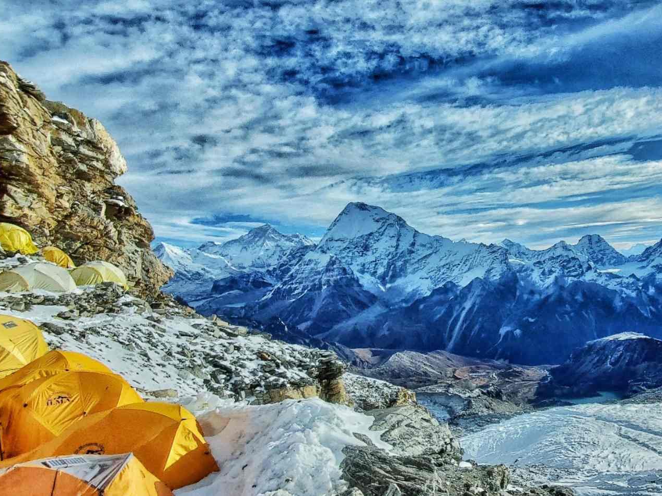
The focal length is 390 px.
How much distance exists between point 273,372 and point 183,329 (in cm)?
809

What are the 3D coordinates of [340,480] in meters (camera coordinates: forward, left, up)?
(7.38, -0.18, -4.39)

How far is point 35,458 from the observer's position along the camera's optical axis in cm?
818

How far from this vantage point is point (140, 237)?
172 ft

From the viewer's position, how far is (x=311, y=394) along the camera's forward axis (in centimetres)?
1958

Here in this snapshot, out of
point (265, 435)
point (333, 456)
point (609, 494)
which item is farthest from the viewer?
point (609, 494)

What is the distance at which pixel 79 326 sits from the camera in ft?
71.0

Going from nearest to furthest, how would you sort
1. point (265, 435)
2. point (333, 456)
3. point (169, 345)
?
point (333, 456)
point (265, 435)
point (169, 345)

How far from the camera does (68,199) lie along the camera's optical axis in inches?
1704

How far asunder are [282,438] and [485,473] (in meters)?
4.66

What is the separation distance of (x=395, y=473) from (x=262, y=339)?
24.3m

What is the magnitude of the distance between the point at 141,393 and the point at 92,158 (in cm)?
4158

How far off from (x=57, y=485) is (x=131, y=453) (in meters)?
1.17

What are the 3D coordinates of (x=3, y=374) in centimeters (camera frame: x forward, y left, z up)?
(1346, 1159, -446)

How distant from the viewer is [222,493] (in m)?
8.21

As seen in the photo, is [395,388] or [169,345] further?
[395,388]

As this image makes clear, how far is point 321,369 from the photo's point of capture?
26145 millimetres

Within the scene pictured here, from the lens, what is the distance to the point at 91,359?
13.4 metres

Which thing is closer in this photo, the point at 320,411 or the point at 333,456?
the point at 333,456

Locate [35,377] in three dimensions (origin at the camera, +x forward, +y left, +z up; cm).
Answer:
(1085, 840, -368)

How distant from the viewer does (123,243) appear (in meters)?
48.0

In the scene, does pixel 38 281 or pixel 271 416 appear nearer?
pixel 271 416

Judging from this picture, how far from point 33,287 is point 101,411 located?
20.4 metres
